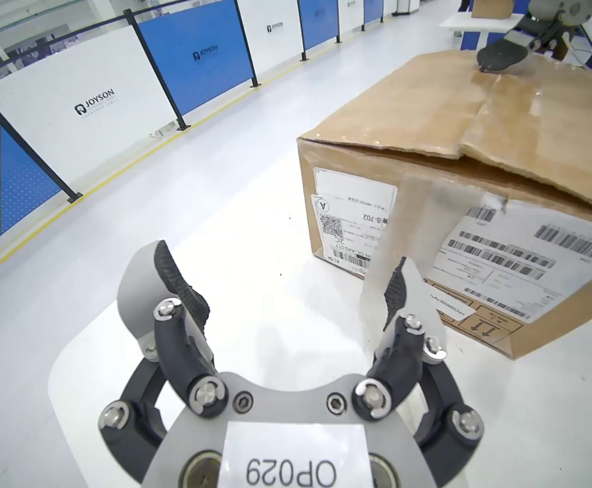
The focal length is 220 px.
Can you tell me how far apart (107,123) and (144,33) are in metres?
0.964

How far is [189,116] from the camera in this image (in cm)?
271.3

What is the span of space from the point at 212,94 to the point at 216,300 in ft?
11.155

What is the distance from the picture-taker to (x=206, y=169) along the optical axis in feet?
6.208

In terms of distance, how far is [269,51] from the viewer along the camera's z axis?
125.03 inches

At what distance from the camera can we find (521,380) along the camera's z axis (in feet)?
0.569

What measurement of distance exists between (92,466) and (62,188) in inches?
106.20

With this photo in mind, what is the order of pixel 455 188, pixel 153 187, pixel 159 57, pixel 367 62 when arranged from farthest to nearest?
1. pixel 367 62
2. pixel 159 57
3. pixel 153 187
4. pixel 455 188

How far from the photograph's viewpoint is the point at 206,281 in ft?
1.008

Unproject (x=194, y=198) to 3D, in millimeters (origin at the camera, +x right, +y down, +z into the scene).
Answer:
(-689, -378, 1639)

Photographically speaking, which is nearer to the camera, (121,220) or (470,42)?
(121,220)

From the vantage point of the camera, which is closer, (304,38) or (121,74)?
(121,74)

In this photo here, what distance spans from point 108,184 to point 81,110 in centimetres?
68.9

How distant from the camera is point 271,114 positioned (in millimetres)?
2440

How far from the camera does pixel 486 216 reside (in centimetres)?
12.8

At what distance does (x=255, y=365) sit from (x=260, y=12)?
4220 mm

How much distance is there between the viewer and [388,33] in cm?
427.1

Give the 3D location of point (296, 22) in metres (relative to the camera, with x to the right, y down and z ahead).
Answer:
(0.148, -3.627, 3.315)

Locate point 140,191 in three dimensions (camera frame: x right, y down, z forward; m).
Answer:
(-1.260, -0.500, 1.860)

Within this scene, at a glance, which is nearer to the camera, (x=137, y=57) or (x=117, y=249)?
(x=117, y=249)

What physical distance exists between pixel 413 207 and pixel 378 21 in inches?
319.61

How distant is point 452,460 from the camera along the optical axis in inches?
2.38

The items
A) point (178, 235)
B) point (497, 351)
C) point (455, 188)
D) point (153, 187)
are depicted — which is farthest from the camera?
point (153, 187)
